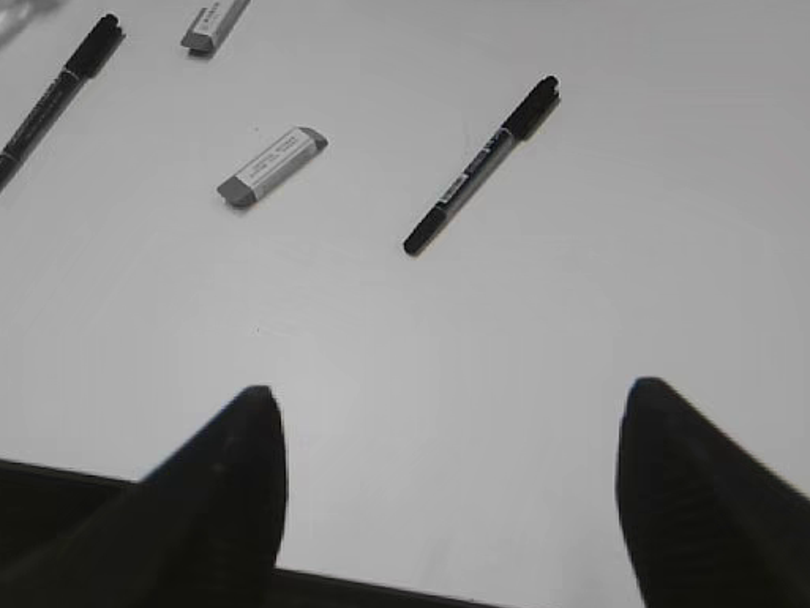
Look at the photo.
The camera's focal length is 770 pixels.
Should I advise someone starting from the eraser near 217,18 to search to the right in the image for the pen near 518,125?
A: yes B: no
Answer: A: yes
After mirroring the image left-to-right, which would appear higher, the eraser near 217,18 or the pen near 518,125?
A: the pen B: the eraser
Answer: B: the eraser
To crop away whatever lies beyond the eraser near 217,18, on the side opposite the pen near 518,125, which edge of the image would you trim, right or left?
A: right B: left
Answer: B: left
